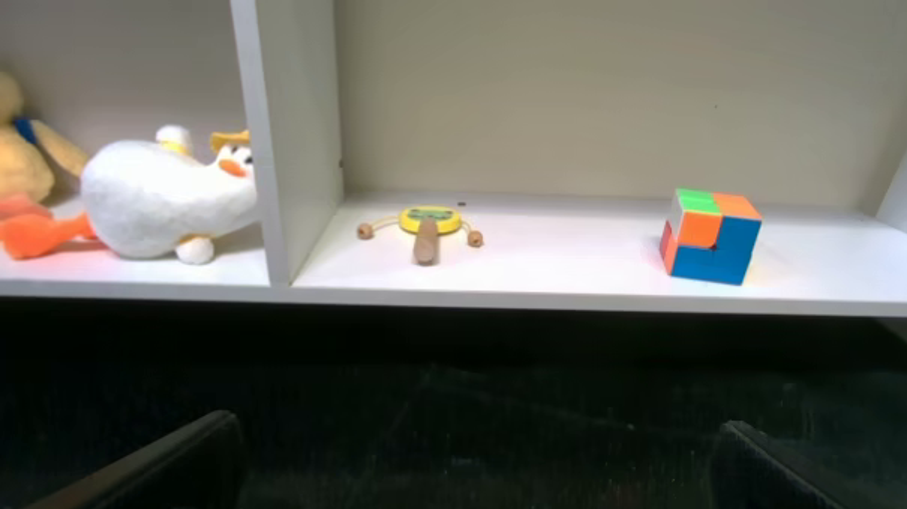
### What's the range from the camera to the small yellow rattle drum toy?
Roughly 15.0 inches.

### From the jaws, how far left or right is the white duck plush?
My estimate is 7.6 inches to the left.

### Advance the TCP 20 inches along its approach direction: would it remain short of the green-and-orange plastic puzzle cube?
No.

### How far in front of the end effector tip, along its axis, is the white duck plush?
Looks like 8.1 inches.

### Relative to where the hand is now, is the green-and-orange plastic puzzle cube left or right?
Should be right.

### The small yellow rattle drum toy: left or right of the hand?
That's left.

